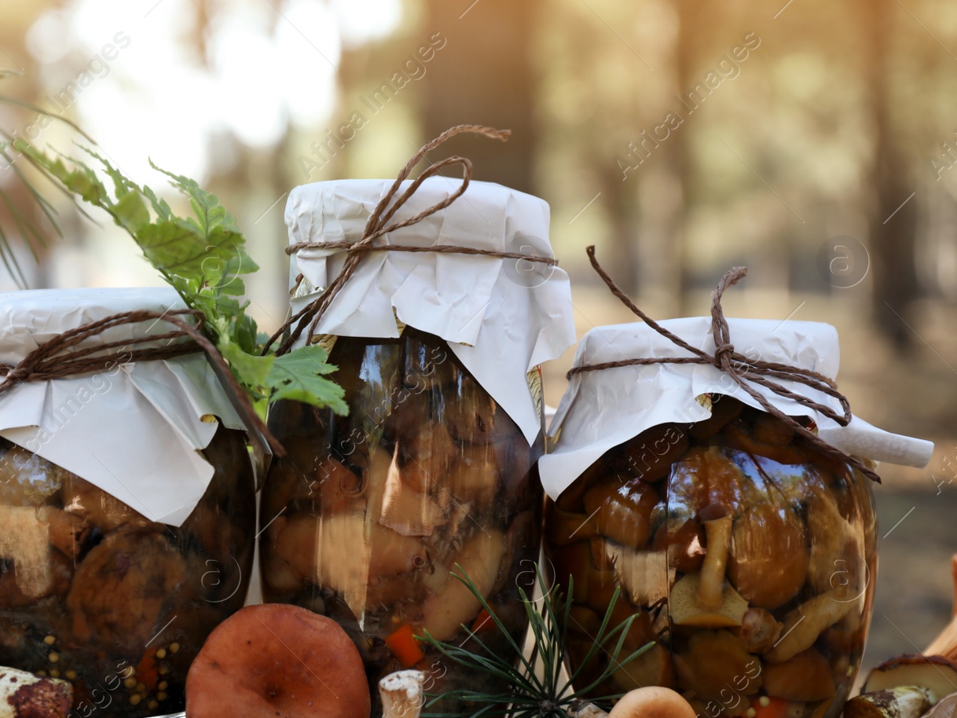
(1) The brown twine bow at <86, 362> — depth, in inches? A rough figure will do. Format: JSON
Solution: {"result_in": 15}
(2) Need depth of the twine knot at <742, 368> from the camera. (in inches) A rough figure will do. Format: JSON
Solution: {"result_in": 15}
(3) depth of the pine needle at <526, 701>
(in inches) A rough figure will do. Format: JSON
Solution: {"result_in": 15}
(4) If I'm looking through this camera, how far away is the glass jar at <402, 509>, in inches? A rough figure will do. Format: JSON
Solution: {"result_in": 15}
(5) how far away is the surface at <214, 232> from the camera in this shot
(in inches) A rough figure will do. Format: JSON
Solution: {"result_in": 15}
